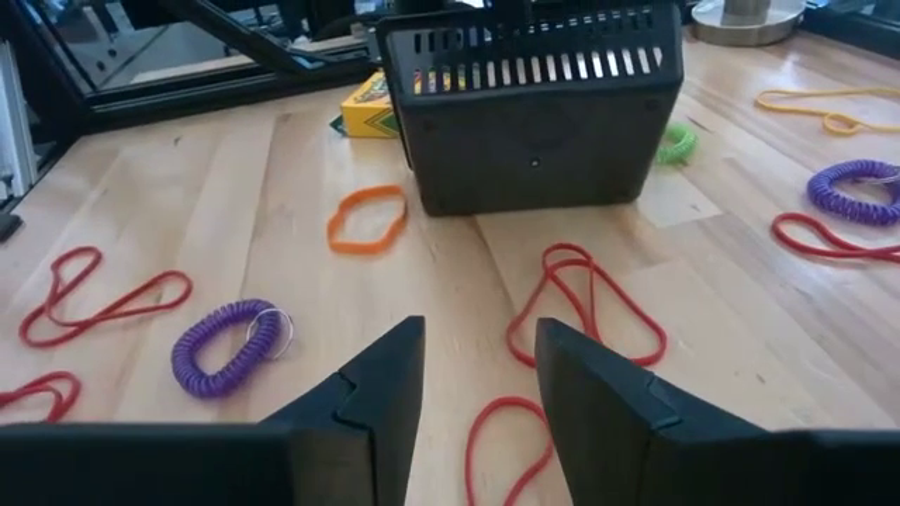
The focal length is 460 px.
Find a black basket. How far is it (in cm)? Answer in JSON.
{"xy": [532, 104], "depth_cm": 21.8}
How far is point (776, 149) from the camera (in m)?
0.297
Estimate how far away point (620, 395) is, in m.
0.068
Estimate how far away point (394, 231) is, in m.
0.273
